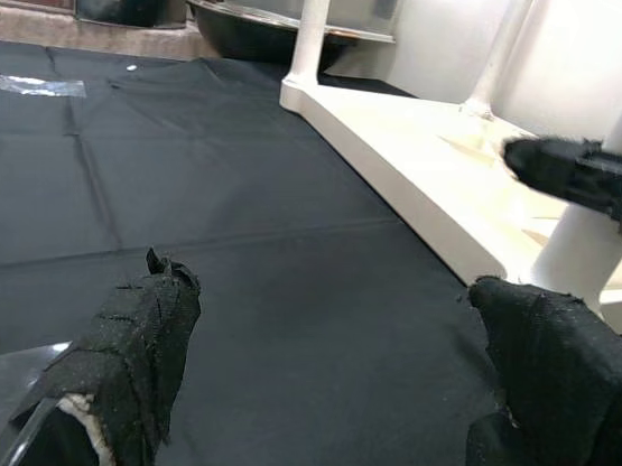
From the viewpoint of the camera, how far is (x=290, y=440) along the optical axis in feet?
0.582

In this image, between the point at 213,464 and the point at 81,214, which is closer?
the point at 213,464

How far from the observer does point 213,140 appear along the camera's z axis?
1.451 ft

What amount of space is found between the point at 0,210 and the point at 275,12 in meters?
0.629

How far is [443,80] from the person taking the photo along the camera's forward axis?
0.816 m

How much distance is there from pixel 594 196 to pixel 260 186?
0.244 meters

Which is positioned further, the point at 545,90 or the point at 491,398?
the point at 545,90

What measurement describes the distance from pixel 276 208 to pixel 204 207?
0.054 metres

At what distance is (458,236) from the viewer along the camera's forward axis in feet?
1.068

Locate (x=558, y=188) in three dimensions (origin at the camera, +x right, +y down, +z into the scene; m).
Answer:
(0.109, -0.020, 0.201)

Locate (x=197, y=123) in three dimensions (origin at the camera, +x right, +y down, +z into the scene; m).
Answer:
(-0.118, -0.114, 0.474)

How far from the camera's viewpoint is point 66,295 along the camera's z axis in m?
0.219

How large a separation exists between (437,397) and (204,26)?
0.775 metres

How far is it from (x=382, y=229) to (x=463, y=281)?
75 millimetres

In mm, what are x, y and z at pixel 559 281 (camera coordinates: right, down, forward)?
(128, 25, 235)

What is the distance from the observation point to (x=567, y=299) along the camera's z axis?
0.269ft

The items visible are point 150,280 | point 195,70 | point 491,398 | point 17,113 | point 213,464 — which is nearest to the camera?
point 150,280

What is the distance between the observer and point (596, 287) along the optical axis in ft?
0.749

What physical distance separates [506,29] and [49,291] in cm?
70.8

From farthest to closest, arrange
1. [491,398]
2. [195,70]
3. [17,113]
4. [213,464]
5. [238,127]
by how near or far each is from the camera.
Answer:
[195,70] > [238,127] > [17,113] > [491,398] > [213,464]

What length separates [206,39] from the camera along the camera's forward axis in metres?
0.821

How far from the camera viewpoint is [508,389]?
9.0 cm
